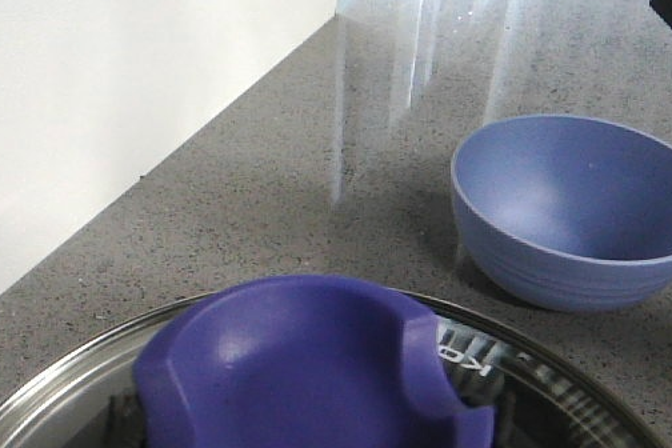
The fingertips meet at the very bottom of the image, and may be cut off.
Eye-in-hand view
<question>Determine whether the light-blue bowl at (x=583, y=214) is within 9 inches of the end-effector fingertips. Yes or no?</question>
<answer>no</answer>
